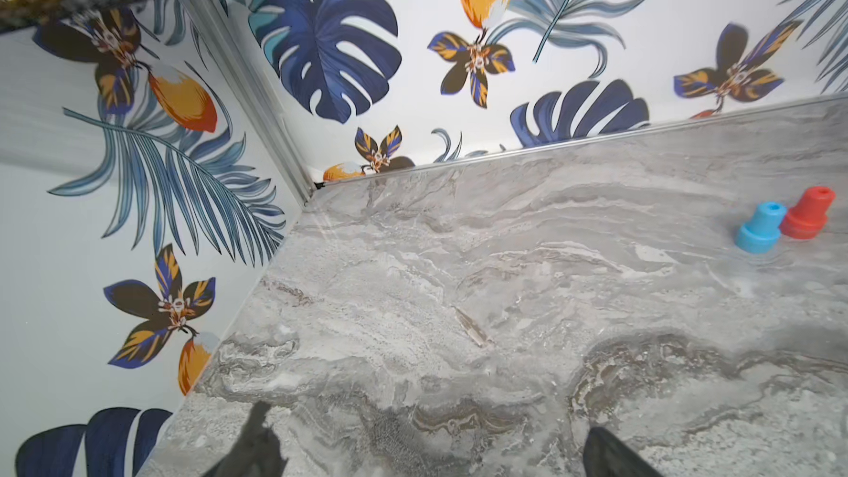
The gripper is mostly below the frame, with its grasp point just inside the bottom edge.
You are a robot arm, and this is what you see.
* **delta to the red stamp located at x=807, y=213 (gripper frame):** 322 millimeters right, then 1 millimeter up, then 201 millimeters forward
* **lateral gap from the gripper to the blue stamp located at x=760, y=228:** 285 millimeters right
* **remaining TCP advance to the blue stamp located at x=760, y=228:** 198 millimeters
